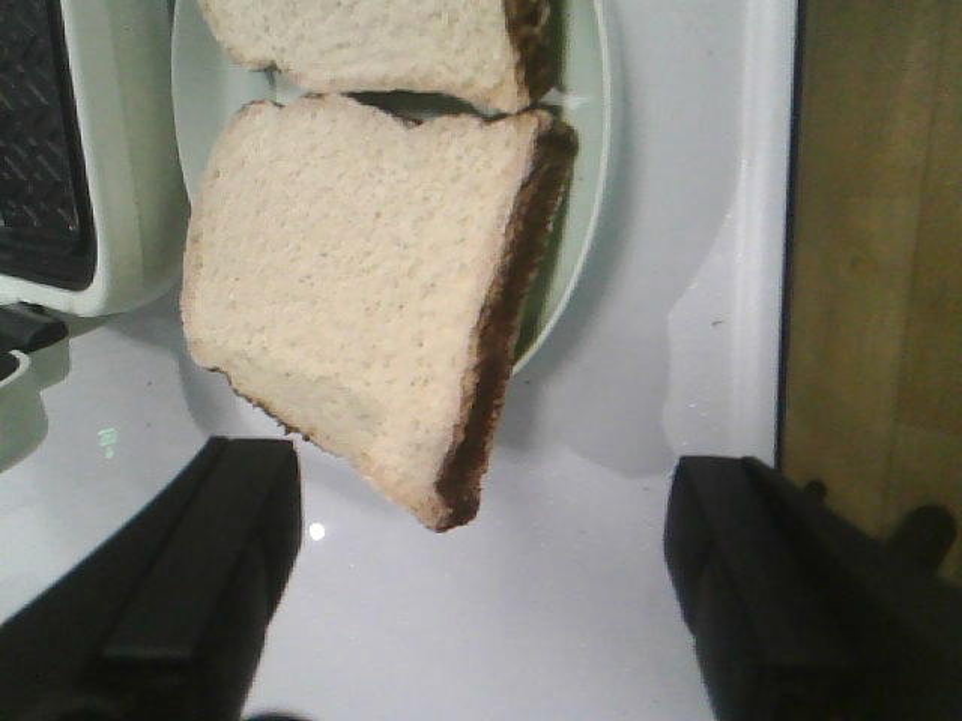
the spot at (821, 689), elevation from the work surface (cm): 10.1
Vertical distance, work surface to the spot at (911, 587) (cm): 9.1
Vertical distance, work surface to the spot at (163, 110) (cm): 2.9
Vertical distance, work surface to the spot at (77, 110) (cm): 5.8
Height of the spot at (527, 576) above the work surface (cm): 0.0
